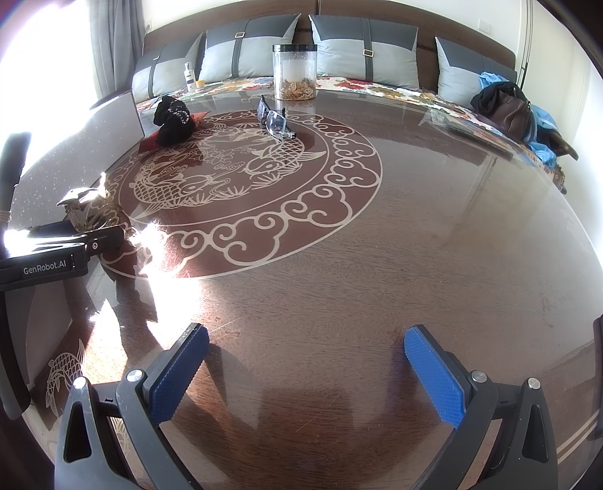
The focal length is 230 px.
Input: Tell me the distance from the viewpoint to point <214, 96>.
Output: 435 mm
Input: Find the distance between point <452, 129> and the camera.
Output: 322 mm
Input: What's the z-distance of point <268, 183> from the camera?
Output: 189 mm
Input: Depth of point <470, 369> from the viewer?
Output: 96 mm
Input: Please tell me the depth of point <225, 152> as seen from the camera.
Output: 228 mm
Input: How far is point <292, 147> from me, looking through this camera?
Output: 230 mm
Input: dist point <470, 369> to point <225, 318>?
Output: 142 mm
Input: How far is point <225, 318> from where the picture was taken?
Output: 118 mm
